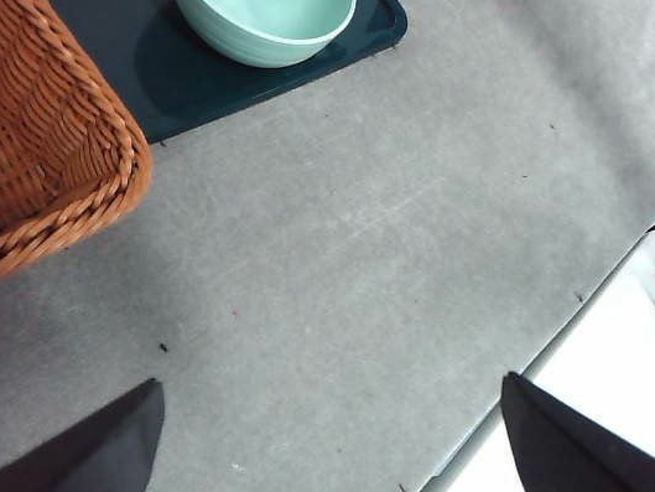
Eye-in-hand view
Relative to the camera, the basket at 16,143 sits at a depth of 29 cm.
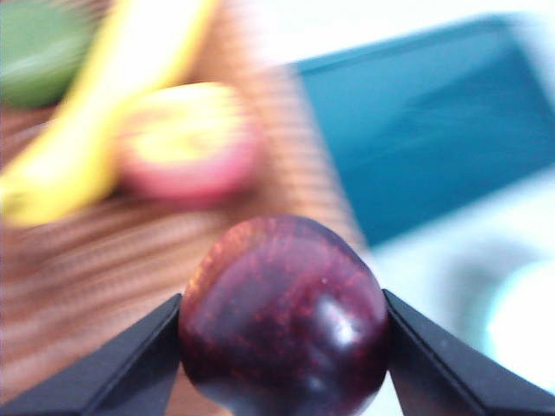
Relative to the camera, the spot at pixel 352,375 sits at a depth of 10 cm.
